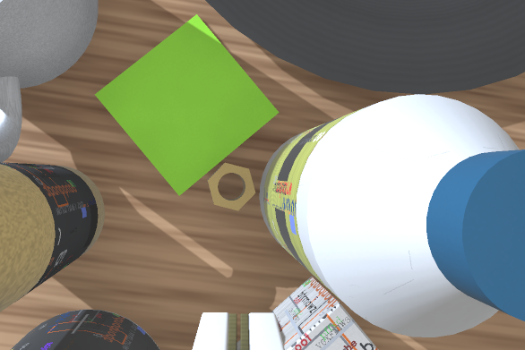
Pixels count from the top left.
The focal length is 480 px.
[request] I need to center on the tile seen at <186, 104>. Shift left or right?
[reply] Left
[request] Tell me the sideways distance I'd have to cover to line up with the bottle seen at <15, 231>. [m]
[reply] Left: 0.057 metres
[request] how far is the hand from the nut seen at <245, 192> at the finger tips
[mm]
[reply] Approx. 100 millimetres
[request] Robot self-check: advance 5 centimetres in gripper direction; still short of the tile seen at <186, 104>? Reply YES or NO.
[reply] YES
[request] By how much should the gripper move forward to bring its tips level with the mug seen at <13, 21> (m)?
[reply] Approx. 0.062 metres
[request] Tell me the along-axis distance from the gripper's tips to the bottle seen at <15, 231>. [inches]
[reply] Approx. 0.5 inches
